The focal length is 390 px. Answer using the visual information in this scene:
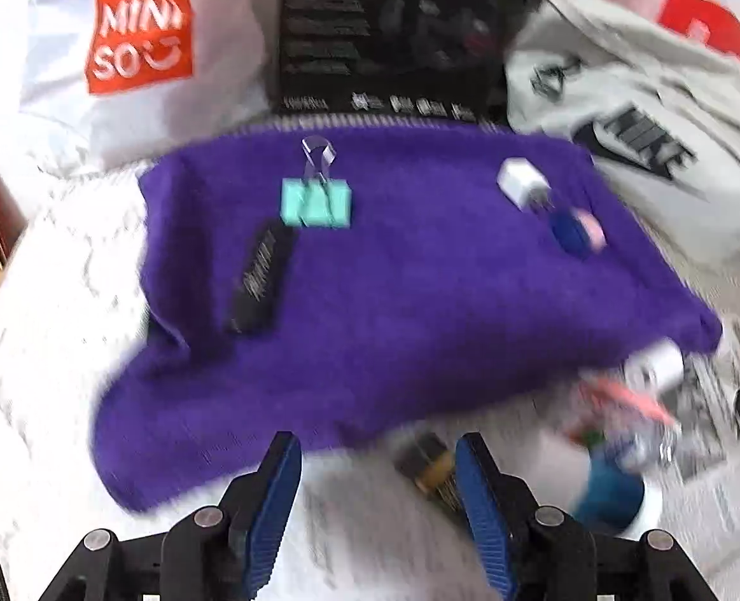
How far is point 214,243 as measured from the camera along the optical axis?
22.6 cm

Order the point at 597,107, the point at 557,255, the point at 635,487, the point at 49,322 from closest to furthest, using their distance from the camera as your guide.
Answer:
the point at 635,487, the point at 49,322, the point at 557,255, the point at 597,107

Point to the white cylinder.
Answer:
[656, 363]

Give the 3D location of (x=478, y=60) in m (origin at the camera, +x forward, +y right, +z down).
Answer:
(0.313, 0.101, -0.233)

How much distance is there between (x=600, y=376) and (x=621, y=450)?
5.9 cm

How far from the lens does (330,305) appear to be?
20.7 centimetres

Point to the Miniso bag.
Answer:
(142,34)

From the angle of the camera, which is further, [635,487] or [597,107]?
[597,107]

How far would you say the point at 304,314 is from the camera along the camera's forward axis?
0.664 ft

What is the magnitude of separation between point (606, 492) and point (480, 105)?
1.186 ft

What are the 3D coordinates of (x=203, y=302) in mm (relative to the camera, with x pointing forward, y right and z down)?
(196, -89, 0)

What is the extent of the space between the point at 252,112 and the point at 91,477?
0.32 meters

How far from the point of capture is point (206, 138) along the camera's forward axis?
11.90 inches

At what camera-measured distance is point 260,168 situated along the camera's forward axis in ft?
0.84

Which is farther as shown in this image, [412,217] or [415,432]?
[412,217]

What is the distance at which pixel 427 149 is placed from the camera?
29.0cm

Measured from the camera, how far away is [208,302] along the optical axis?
0.652ft

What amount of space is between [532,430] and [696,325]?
145mm

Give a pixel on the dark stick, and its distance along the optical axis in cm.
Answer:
(429,466), 15.5 cm

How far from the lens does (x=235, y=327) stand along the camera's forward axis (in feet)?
0.60
